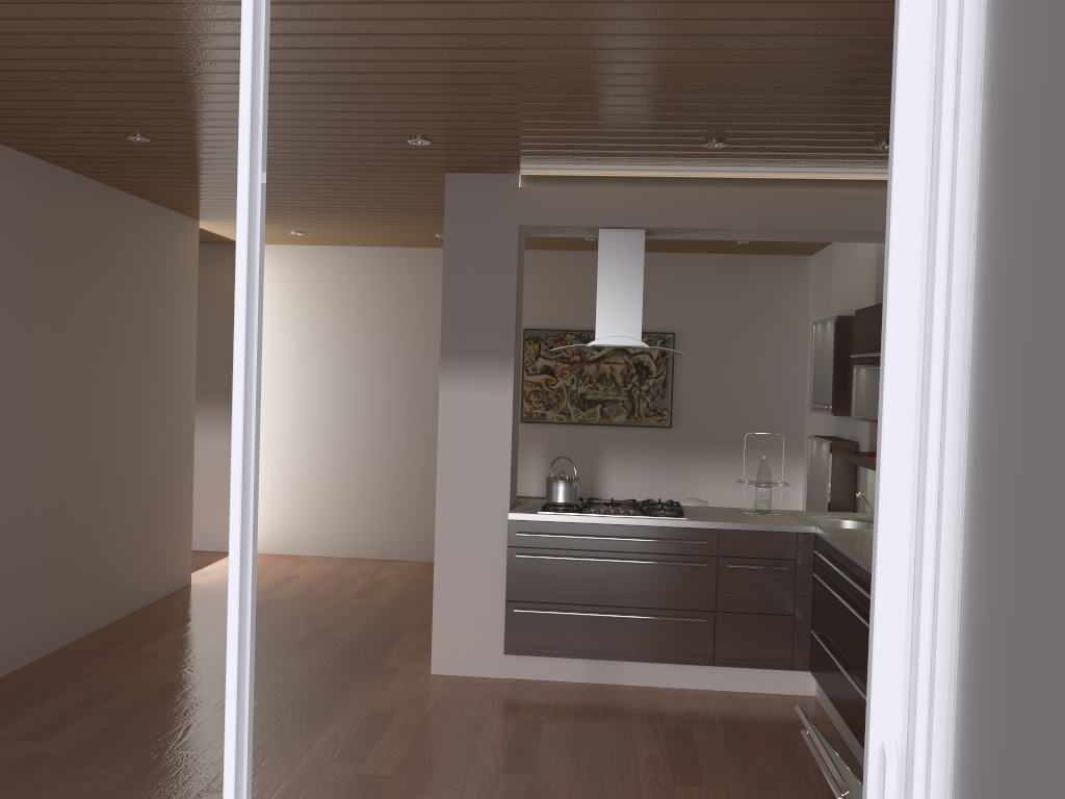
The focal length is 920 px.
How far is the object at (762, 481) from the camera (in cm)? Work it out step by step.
Edges: (764, 456), (762, 513)
True span: about 32.0 cm
Span in pixels = sqrt((764 - 762)^2 + (513 - 456)^2) = 57 px
Distance = focal length * true span / span in pixels = 920 * 32.0 / 57 = 516.5 cm
